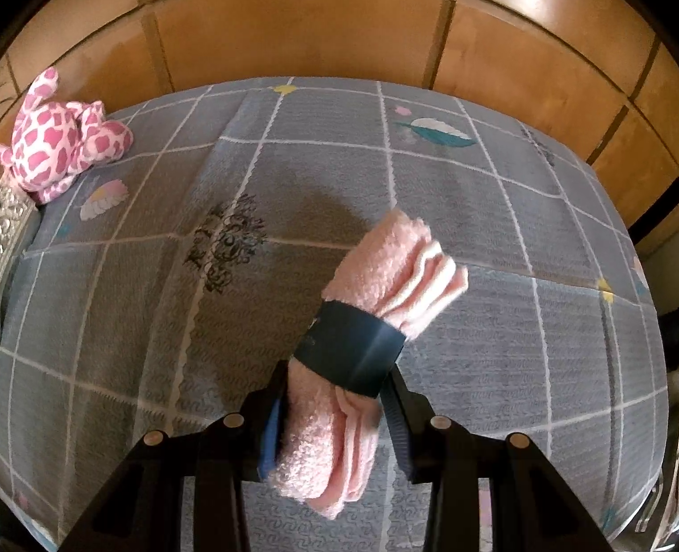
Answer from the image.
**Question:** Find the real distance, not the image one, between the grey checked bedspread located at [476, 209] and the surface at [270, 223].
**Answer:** My estimate is 0.151 m.

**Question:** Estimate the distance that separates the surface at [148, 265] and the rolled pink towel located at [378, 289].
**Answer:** Roughly 0.143 m.

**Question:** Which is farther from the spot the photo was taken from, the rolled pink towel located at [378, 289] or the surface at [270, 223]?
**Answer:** The surface at [270, 223] is farther.

